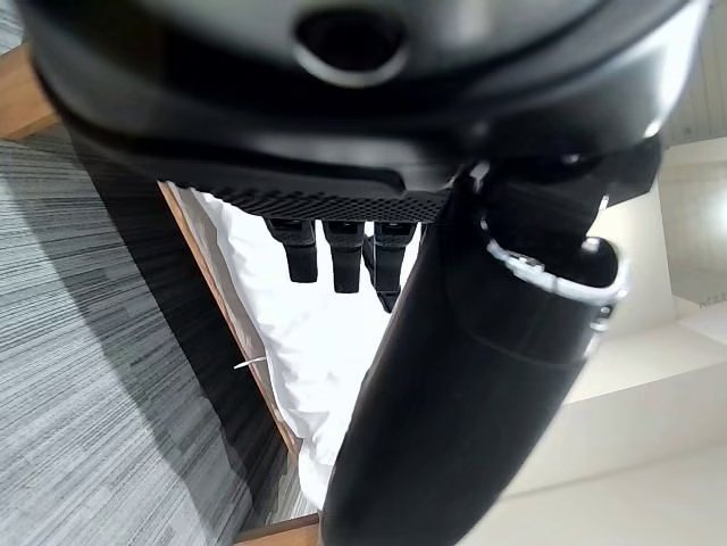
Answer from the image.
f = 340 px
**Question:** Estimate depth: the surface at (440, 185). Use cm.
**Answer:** 6.5 centimeters

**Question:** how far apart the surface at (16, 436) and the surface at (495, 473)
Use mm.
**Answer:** 810 millimeters

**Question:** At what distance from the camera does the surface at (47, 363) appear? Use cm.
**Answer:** 62.8 centimeters

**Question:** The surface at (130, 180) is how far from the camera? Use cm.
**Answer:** 93.6 centimeters

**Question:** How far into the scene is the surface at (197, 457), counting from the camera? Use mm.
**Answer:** 881 millimeters

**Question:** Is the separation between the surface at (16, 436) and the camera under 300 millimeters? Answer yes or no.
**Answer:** no

